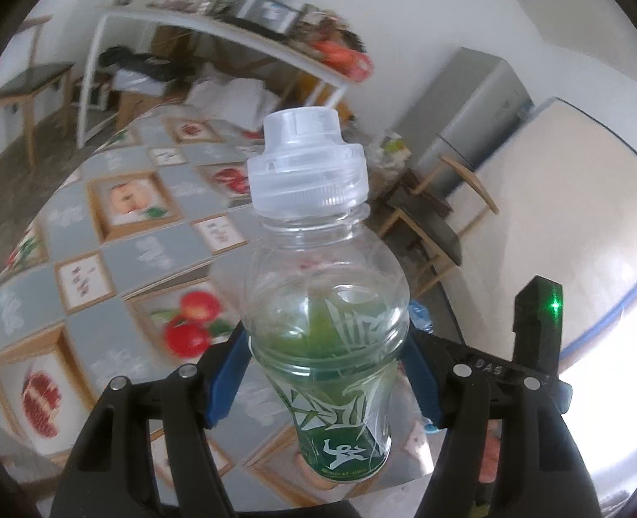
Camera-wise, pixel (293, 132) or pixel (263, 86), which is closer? Pixel (293, 132)
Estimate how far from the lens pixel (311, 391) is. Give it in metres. 0.08 metres
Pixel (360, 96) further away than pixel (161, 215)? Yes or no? Yes
